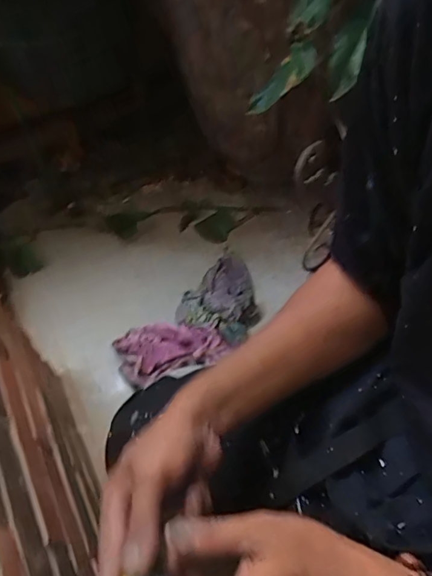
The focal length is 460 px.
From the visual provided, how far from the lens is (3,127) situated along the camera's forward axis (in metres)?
1.07

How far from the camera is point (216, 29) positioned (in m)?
0.80

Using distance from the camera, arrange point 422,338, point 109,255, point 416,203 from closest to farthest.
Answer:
1. point 416,203
2. point 422,338
3. point 109,255

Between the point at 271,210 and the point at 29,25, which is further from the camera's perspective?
the point at 271,210

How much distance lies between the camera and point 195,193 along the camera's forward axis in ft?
3.47

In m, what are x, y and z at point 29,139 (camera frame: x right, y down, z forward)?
(-0.451, -0.360, 1.139)

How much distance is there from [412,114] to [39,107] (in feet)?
3.24

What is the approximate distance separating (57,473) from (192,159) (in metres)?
0.80

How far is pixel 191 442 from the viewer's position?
14.47 inches

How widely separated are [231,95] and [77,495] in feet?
2.31

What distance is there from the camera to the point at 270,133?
93.7 cm

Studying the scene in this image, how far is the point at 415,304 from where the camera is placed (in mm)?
313

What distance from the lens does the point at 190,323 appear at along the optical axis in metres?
0.83

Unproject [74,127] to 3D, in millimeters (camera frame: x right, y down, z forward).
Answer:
(-343, -389, 1139)

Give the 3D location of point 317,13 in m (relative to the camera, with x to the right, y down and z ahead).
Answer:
(0.139, -0.374, 0.644)

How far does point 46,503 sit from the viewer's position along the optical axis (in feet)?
1.74

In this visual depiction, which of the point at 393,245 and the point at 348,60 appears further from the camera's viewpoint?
the point at 348,60

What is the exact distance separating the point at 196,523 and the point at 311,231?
75.1 centimetres

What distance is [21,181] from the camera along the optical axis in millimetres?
1187

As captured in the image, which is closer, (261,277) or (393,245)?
(393,245)

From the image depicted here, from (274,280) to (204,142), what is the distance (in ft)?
1.35

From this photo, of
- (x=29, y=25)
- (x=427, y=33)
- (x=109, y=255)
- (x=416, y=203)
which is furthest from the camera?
(x=109, y=255)

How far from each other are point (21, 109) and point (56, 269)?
14.25 inches
